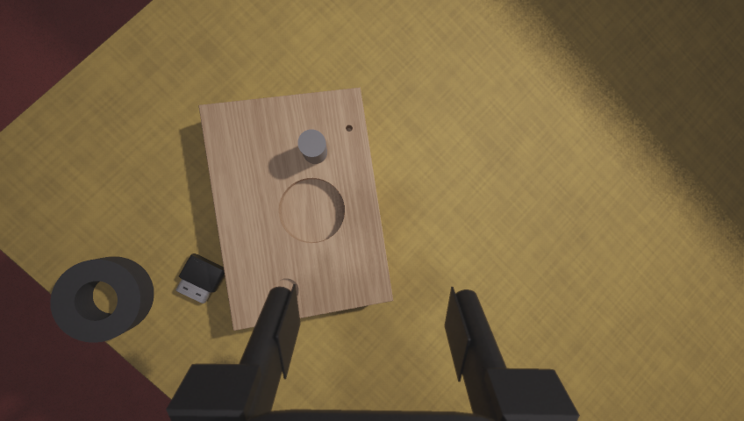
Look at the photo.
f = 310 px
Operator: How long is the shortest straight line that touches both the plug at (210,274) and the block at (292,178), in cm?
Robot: approximately 0.8 cm
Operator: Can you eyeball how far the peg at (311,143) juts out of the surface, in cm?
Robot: approximately 3.2 cm
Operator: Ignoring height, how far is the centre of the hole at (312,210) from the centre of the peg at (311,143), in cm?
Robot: approximately 4.9 cm
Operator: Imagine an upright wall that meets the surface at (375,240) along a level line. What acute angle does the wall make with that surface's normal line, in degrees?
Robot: approximately 0°
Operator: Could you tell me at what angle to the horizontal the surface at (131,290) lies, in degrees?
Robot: approximately 0°
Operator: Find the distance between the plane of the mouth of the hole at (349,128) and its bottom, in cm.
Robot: approximately 1.0 cm
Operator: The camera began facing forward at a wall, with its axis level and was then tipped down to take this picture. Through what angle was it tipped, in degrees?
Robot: approximately 84°
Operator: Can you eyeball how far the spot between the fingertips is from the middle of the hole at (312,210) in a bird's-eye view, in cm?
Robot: approximately 5.6 cm
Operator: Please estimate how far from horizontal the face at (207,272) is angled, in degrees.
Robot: approximately 0°
